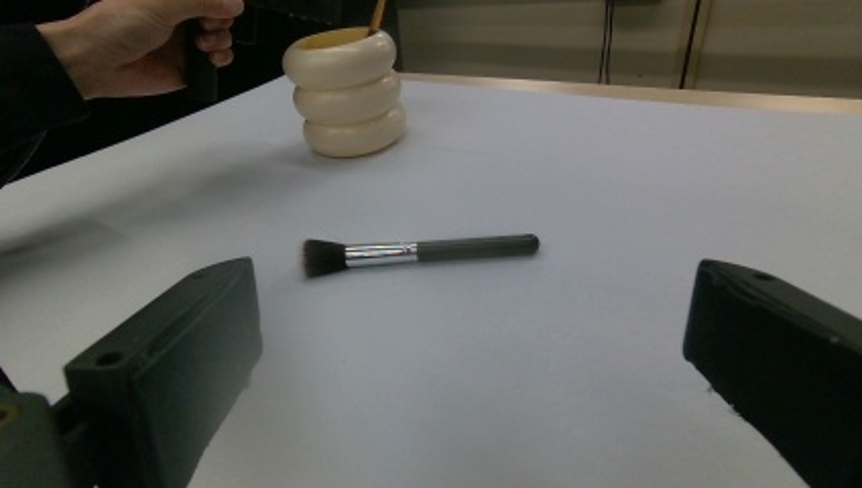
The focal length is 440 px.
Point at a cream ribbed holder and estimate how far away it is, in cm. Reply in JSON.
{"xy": [336, 64], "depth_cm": 36.2}
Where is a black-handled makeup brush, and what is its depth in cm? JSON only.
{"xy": [328, 257], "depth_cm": 27.8}
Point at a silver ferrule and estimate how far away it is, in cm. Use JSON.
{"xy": [362, 255], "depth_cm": 27.7}
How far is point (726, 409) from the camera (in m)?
0.17
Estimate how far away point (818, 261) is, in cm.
23.2
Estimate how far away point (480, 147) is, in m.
0.40
